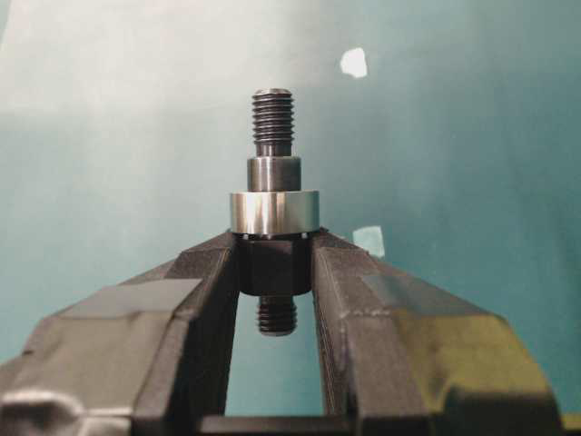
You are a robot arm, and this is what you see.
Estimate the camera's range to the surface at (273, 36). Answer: 274 millimeters.
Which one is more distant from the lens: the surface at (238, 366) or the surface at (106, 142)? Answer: The surface at (106, 142).
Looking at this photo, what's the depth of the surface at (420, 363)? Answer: 68 millimeters.
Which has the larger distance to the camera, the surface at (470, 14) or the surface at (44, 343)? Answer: The surface at (470, 14).
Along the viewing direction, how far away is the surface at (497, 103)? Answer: 245 millimeters.
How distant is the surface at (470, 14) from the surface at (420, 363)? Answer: 233 millimeters.
